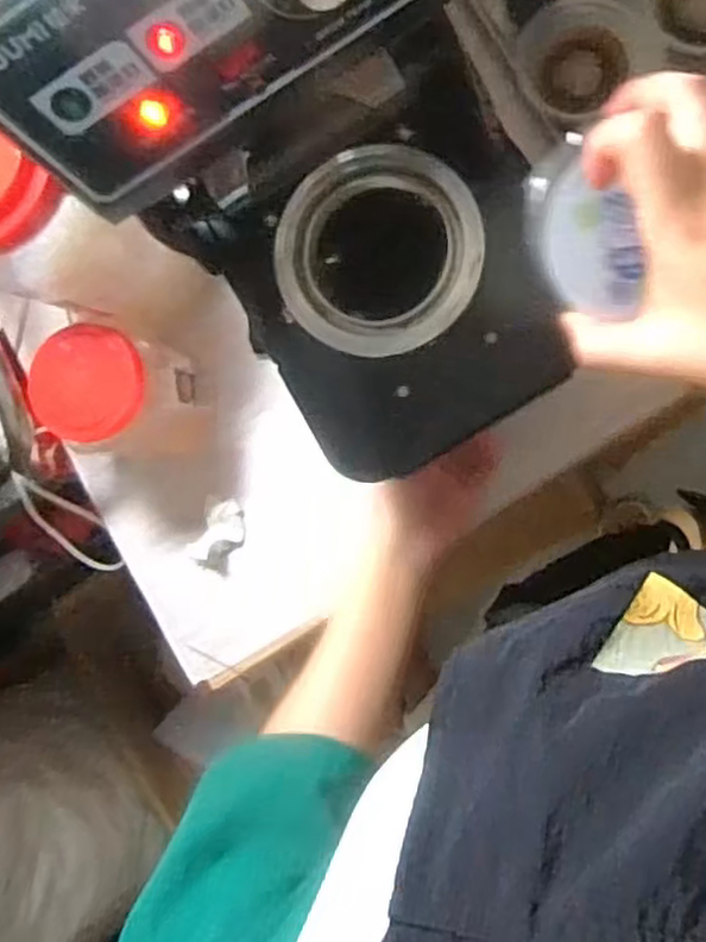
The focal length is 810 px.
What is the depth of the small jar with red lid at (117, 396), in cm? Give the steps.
Endpoints: (26, 406), (210, 406)
Actual size ≈ 15.0 cm
Size in pixels = 210 − 26 = 184 px
Depth = focal length × actual size ÷ size in pixels = 810 × 15.0 ÷ 184 = 66.0 cm
